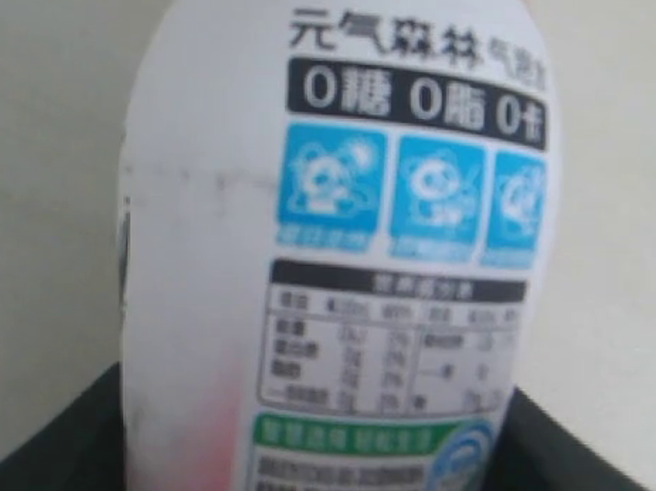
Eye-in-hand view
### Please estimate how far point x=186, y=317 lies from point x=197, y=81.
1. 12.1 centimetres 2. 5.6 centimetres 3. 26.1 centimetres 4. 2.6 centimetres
4. 2.6 centimetres

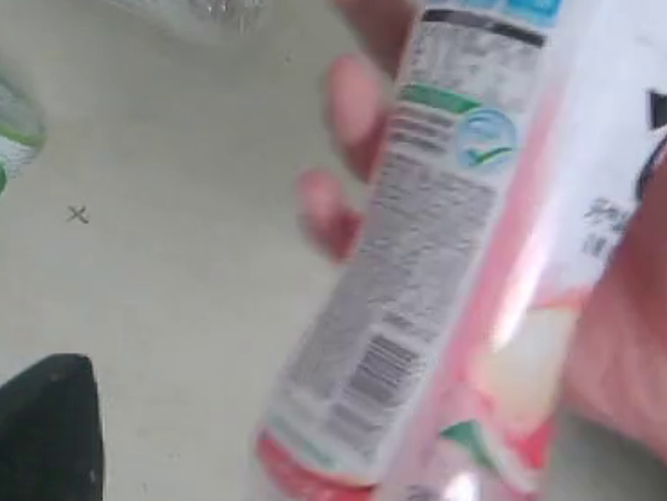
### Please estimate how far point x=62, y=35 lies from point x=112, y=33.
2.0 centimetres

